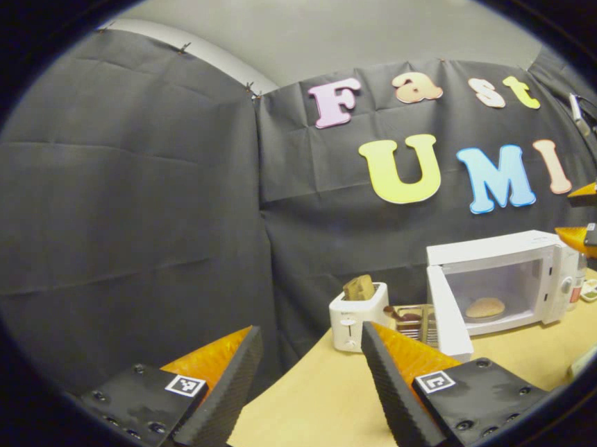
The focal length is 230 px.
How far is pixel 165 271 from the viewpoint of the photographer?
1.858 feet

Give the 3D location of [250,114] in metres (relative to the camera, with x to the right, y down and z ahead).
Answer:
(-0.277, -0.702, 1.102)

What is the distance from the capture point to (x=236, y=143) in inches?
37.70

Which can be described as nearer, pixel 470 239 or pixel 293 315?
pixel 470 239

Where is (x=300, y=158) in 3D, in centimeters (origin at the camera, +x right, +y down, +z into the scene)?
(0.9, -35.8, 103.0)

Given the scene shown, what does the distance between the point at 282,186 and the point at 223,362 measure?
3.224 ft

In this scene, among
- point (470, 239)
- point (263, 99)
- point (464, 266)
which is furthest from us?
point (263, 99)

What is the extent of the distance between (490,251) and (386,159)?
638mm

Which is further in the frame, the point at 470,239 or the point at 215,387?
the point at 470,239

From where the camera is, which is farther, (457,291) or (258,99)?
(258,99)

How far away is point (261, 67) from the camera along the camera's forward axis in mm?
2174

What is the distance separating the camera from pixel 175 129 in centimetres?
66.8

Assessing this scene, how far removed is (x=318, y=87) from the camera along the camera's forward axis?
3.582 feet

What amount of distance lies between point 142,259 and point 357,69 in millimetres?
1531

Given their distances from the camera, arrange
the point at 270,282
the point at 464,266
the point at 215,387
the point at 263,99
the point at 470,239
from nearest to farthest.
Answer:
the point at 215,387 < the point at 464,266 < the point at 470,239 < the point at 270,282 < the point at 263,99

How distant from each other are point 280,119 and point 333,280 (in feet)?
3.292

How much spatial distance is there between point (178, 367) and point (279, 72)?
10.609 ft

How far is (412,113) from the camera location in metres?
0.852

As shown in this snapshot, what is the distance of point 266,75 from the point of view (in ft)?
7.636

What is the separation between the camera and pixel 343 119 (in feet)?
3.262

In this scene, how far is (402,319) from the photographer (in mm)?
480

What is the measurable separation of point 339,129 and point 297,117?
0.872 ft

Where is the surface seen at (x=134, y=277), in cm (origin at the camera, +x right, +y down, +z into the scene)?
(-45.8, 16.5, 47.4)
